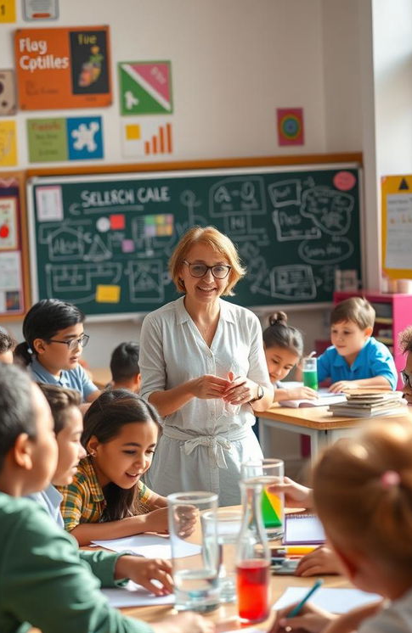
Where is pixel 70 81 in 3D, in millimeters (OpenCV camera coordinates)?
(-841, -1453, 6375)

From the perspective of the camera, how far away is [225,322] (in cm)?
350

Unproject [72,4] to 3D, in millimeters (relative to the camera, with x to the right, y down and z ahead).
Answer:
(-824, -1929, 6367)

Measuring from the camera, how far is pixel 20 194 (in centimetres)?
632

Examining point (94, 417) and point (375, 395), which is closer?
point (94, 417)

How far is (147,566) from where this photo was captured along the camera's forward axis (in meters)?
2.01

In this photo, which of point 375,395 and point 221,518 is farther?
point 375,395

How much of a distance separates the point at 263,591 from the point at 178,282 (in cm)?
183

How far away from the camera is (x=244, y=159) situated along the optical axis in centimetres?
651

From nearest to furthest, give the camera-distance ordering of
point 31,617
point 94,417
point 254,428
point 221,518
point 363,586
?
point 363,586, point 31,617, point 221,518, point 94,417, point 254,428

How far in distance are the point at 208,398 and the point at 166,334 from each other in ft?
0.90

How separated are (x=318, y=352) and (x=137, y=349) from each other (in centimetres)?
197

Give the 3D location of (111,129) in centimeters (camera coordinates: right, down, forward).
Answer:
(-59, -117, 644)

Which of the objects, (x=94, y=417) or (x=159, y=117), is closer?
(x=94, y=417)

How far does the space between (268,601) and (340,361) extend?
3.48 metres

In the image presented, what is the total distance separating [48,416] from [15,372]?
90mm

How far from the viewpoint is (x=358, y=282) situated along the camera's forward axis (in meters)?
6.67

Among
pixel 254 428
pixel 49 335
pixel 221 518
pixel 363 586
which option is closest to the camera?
pixel 363 586

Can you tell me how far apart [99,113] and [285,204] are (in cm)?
130

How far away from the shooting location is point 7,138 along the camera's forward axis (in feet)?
20.8

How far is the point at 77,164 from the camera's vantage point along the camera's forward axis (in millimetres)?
6414

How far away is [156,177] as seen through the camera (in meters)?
6.36

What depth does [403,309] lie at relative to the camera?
223 inches
